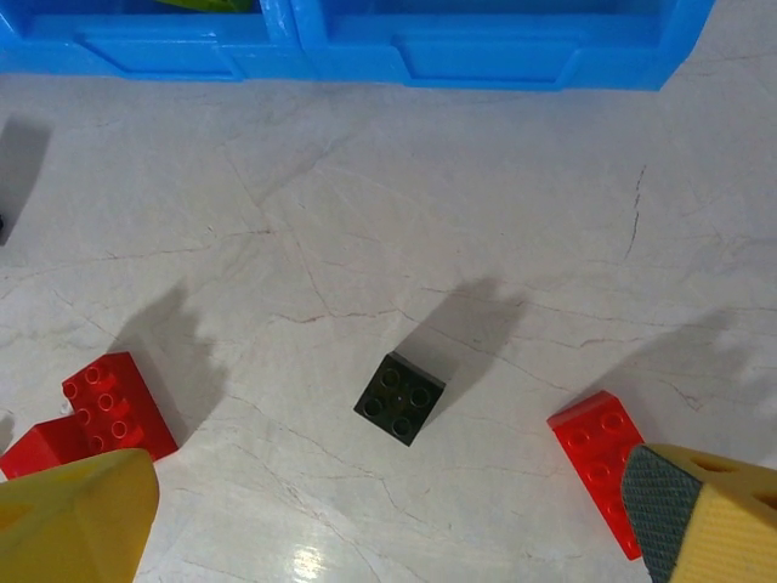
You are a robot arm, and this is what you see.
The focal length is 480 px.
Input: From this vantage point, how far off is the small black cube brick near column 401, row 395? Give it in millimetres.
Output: ~223 mm
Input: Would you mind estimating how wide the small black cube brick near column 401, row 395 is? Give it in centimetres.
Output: ~3.1 cm
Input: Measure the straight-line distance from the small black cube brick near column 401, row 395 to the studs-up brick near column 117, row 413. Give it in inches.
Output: ~6.0 in
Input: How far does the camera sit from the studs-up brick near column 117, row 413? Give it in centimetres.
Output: ~25.0 cm
